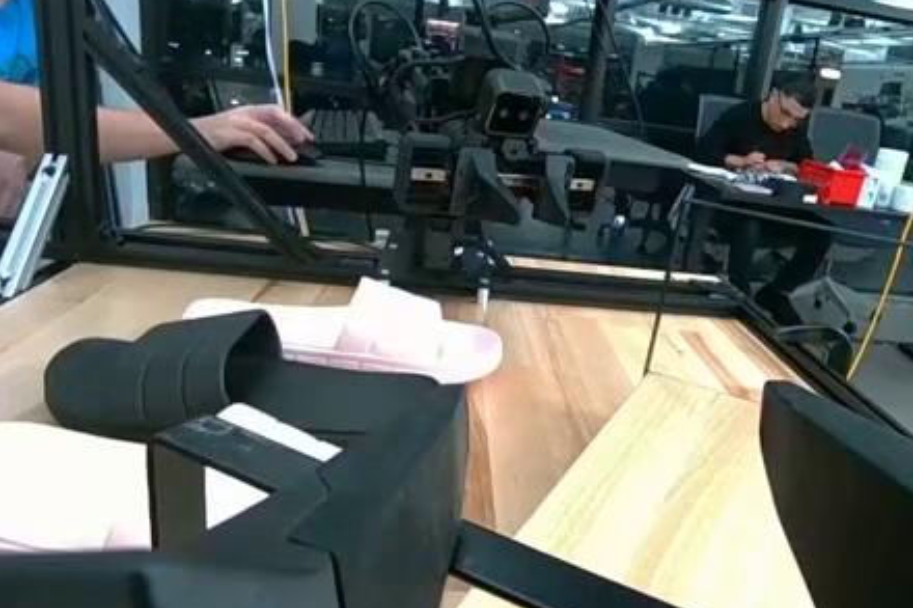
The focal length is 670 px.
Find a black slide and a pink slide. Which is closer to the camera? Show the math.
Black slide: pixel (129, 389), depth ≈ 39.5 cm
Pink slide: pixel (384, 335), depth ≈ 51.1 cm
Comparison: 39.5 < 51.1
Closer: black slide
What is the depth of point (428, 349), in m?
0.518
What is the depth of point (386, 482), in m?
0.070
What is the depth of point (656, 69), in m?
4.000
